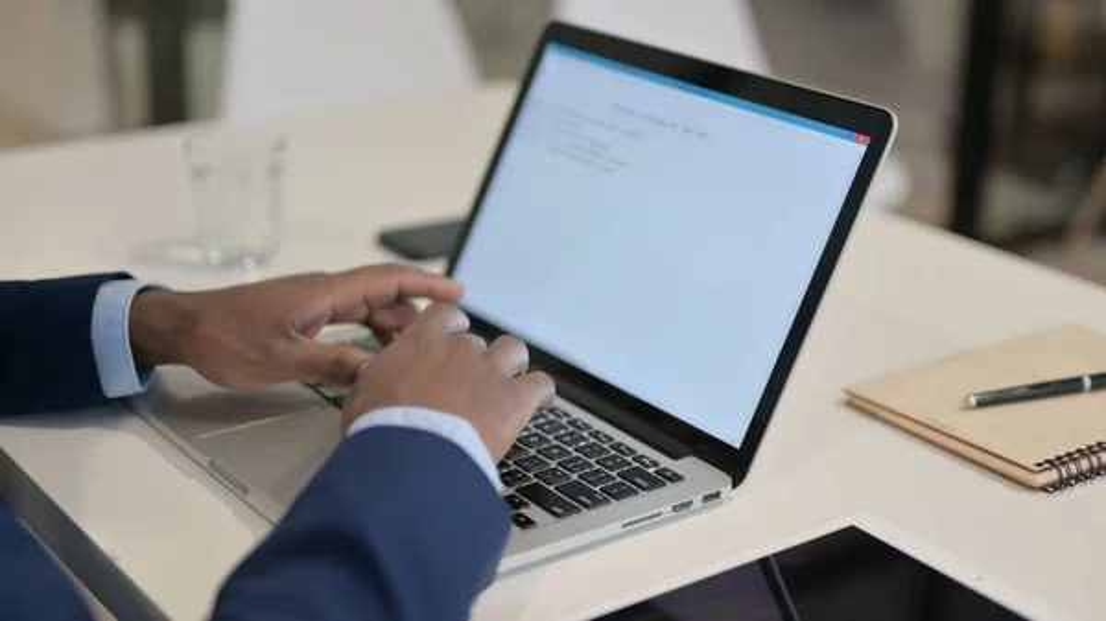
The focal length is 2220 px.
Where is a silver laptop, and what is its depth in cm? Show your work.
Pixel: (609, 290)
Edges: (271, 516), (874, 107)
Size in the image = √((874 − 271)² + (516 − 107)²) = 729 px
Real size ≈ 39.4 cm
Distance from the camera = focal length × real size ÷ size in the image = 2220 × 39.4 ÷ 729 = 120.0 cm
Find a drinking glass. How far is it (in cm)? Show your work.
Pixel: (236, 196)
Edges: (233, 131), (240, 266)
Size in the image = √((240 − 233)² + (266 − 131)²) = 135 px
Real size ≈ 9.1 cm
Distance from the camera = focal length × real size ÷ size in the image = 2220 × 9.1 ÷ 135 = 149.6 cm
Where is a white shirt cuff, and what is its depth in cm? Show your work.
Pixel: (435, 428)
Edges: (373, 411), (491, 454)
Size in the image = √((491 − 373)² + (454 − 411)²) = 126 px
Real size ≈ 5.8 cm
Distance from the camera = focal length × real size ÷ size in the image = 2220 × 5.8 ÷ 126 = 102.2 cm
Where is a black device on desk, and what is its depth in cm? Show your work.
Pixel: (423, 240)
Edges: (380, 244), (459, 234)
Size in the image = √((459 − 380)² + (244 − 234)²) = 80 px
Real size ≈ 5.4 cm
Distance from the camera = focal length × real size ÷ size in the image = 2220 × 5.4 ÷ 80 = 149.8 cm
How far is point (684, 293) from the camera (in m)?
1.202
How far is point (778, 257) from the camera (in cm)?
116.3
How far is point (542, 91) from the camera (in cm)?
133.2
